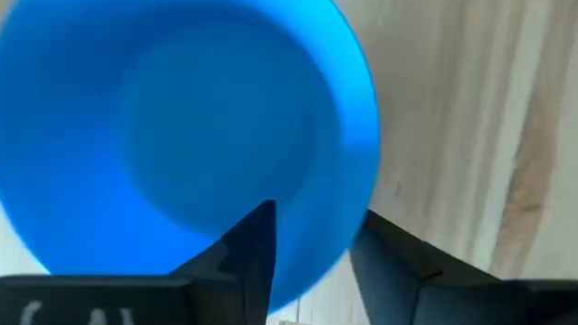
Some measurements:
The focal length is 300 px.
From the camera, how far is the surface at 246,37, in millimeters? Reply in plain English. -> Estimated at 114 millimeters.
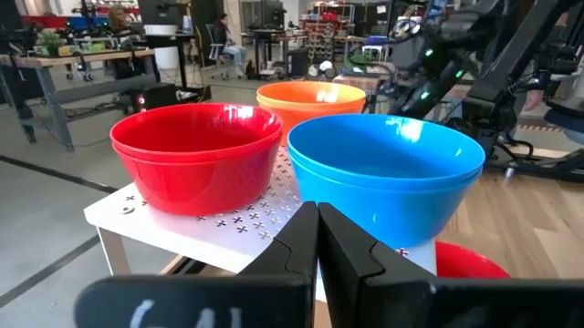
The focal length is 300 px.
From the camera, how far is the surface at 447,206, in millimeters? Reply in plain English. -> Estimated at 160 millimeters.
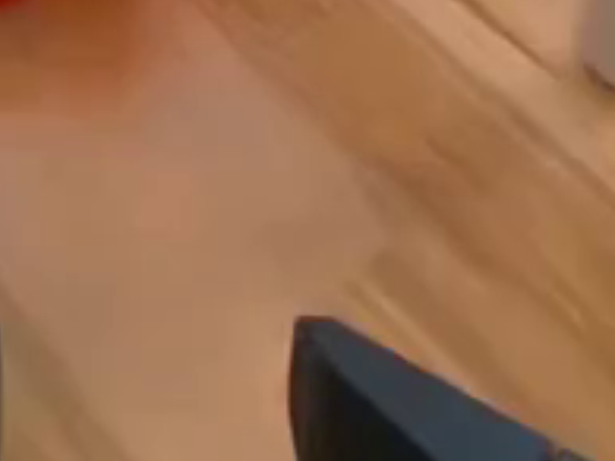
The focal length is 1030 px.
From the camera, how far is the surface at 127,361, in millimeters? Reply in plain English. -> Estimated at 227 millimeters.
